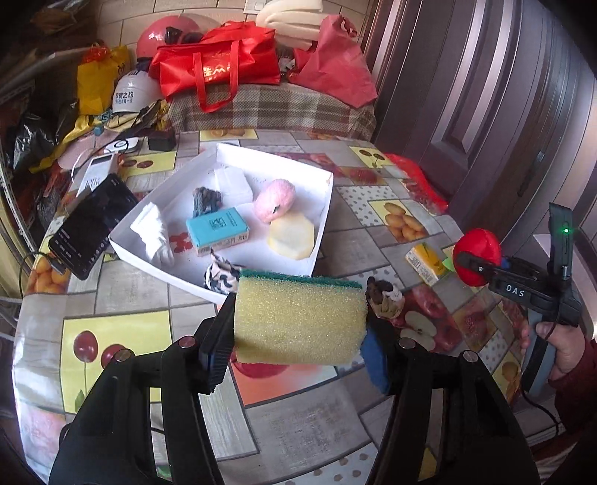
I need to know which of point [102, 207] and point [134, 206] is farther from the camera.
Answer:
Point [134, 206].
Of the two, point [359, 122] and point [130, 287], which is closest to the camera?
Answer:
Point [130, 287].
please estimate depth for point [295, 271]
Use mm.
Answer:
About 292 millimetres.
